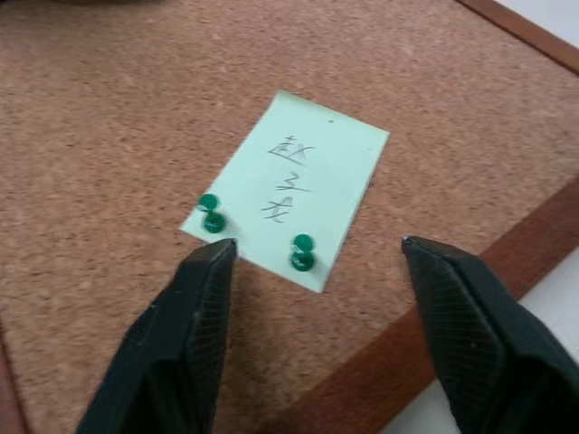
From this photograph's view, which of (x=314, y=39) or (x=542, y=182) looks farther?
(x=314, y=39)

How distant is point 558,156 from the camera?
0.491ft

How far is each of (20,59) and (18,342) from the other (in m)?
0.129

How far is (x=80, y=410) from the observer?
9.1 cm

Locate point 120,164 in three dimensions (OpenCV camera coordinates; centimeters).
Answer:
(-6.0, -2.0, 13.1)

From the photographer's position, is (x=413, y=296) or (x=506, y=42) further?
(x=506, y=42)

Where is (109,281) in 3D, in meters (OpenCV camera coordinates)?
(-0.053, 0.019, 0.108)

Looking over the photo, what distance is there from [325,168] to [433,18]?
0.433 ft

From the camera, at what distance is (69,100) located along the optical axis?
14.6cm

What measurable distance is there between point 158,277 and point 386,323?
7.0 cm

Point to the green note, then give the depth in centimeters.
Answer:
(295, 185), 13.1 centimeters

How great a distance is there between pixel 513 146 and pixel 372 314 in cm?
10.2

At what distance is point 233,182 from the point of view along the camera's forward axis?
130 mm

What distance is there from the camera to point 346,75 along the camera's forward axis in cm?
16.7

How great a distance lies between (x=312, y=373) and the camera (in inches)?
3.88

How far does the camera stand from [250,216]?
0.123 m

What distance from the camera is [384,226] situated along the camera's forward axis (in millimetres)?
125

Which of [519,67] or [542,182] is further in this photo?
[519,67]
